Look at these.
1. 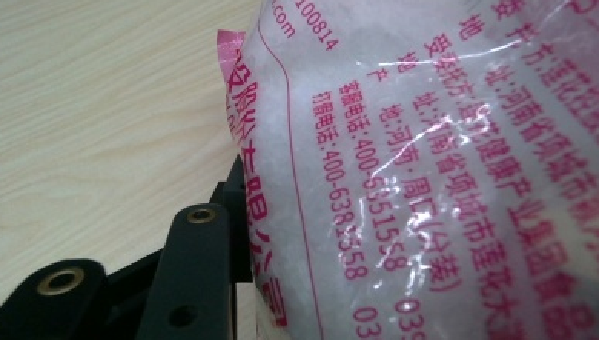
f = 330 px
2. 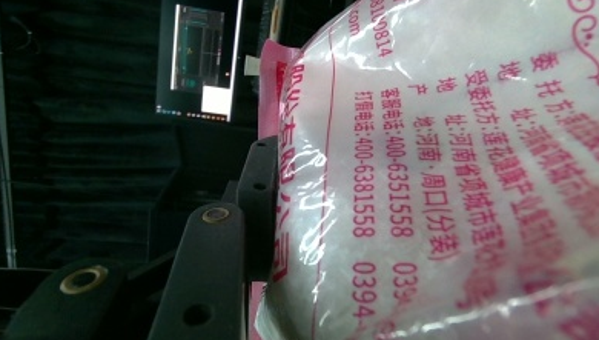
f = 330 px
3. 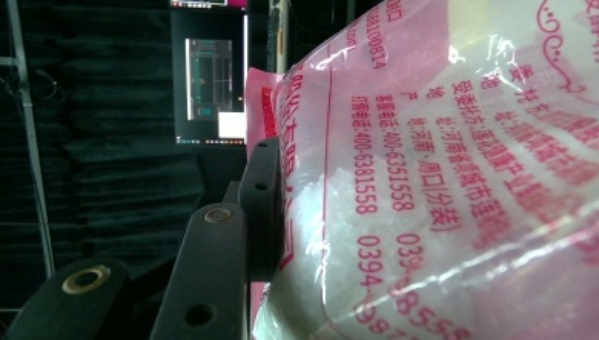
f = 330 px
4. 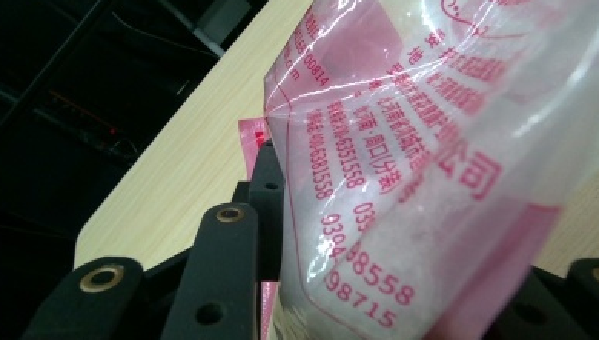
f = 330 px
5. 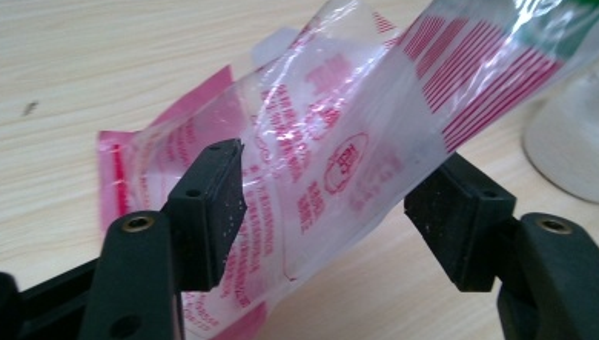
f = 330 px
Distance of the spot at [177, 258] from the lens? The spot at [177, 258] sits 0.072 m from the camera.
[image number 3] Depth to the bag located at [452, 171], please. The camera depth at the bag located at [452, 171] is 0.086 m.
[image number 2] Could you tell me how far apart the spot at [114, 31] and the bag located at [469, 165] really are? The straight-line distance between the spot at [114, 31] and the bag located at [469, 165] is 2.255 m.
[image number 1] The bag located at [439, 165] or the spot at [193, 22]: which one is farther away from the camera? Between the bag located at [439, 165] and the spot at [193, 22], the object deeper in the scene is the spot at [193, 22].
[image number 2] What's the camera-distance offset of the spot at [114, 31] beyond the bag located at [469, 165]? Along the optical axis, the spot at [114, 31] lies beyond the bag located at [469, 165] by 1.801 m.
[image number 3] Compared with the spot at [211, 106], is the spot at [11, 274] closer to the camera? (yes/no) No.
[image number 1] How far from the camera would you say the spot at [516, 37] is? The depth of the spot at [516, 37] is 0.064 m.
